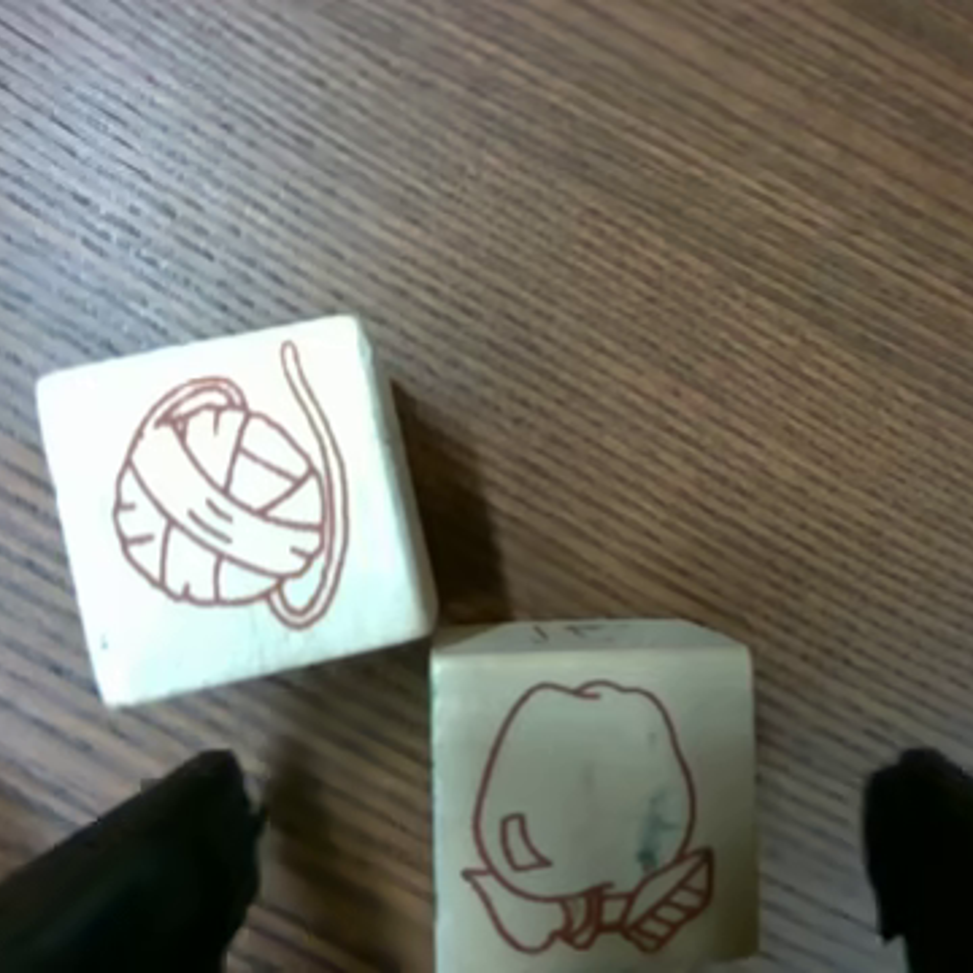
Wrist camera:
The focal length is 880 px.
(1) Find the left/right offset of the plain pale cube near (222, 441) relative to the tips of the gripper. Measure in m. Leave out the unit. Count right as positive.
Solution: -0.030
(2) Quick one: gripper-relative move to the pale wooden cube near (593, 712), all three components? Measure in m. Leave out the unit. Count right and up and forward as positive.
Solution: [0.003, 0.019, -0.008]
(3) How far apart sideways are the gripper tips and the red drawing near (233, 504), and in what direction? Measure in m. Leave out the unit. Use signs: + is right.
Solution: -0.029
